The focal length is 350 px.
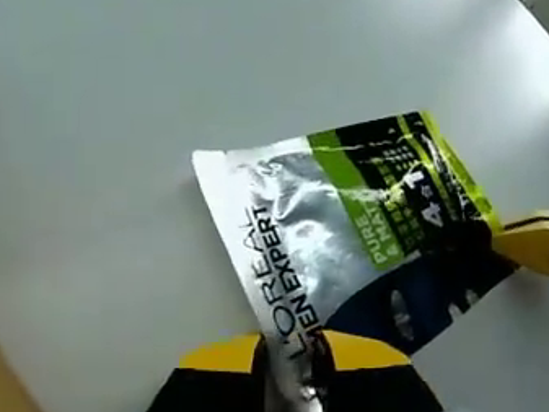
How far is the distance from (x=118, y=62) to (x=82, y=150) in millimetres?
57

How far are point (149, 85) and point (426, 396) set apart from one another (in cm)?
17.6

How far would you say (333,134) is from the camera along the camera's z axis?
0.18 metres

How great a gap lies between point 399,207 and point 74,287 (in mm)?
156

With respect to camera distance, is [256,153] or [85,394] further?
[256,153]

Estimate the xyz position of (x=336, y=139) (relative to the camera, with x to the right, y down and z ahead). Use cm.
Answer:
(3.2, -3.5, 17.5)

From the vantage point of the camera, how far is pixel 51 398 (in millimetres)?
99

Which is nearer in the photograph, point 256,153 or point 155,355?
point 155,355

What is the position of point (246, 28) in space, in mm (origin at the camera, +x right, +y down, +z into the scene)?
(-19, -112, 197)

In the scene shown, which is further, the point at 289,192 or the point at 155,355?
the point at 289,192

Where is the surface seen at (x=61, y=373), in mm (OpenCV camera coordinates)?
(-85, 67, 105)

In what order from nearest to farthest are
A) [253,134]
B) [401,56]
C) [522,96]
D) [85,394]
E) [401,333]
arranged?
1. [85,394]
2. [401,333]
3. [253,134]
4. [401,56]
5. [522,96]

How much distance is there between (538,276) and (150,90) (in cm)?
27.2

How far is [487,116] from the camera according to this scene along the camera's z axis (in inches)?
9.22

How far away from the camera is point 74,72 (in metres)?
0.15

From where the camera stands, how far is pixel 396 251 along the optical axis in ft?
0.52

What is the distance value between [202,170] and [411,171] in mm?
111

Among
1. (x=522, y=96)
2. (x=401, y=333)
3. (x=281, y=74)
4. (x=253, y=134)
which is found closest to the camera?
(x=401, y=333)

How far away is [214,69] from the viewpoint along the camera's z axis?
177 millimetres

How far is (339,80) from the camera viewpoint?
19.9cm

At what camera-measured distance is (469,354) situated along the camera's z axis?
15.2 cm

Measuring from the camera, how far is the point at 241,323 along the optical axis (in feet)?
0.44

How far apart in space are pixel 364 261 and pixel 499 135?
17.8cm
